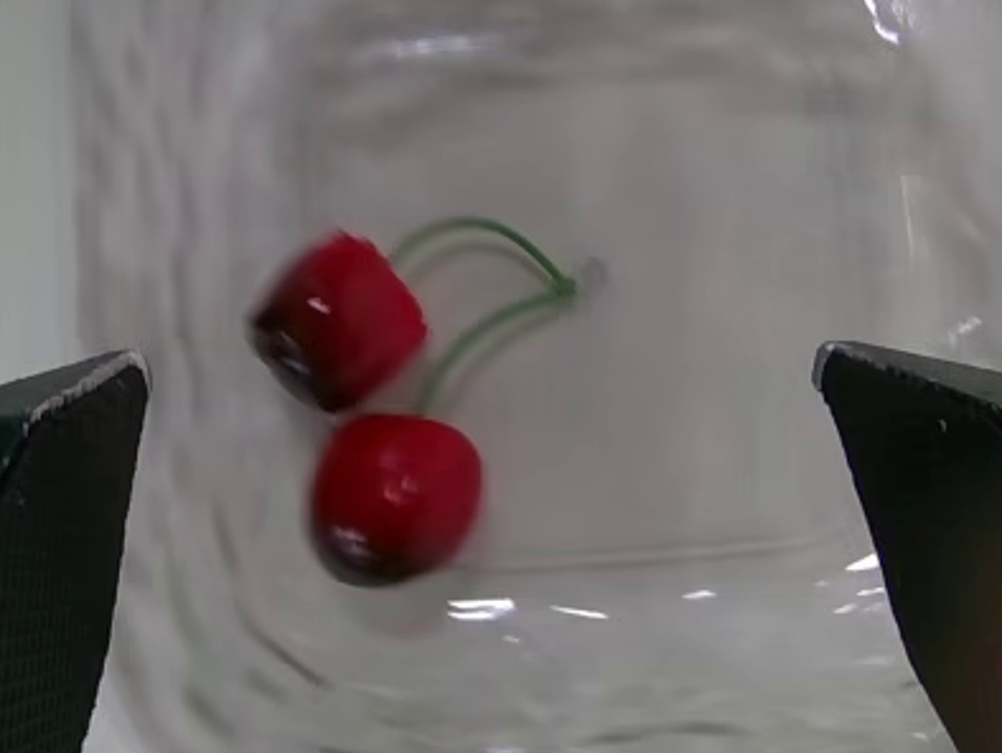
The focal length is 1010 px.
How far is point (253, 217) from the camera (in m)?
0.19
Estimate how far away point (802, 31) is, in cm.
18.5
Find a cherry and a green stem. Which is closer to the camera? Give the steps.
Cherry: at (400, 476), depth: about 15.9 cm
Green stem: at (433, 232), depth: about 18.5 cm
Compare the depths: 15.9 < 18.5
Answer: cherry
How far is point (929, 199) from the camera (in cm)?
18.1
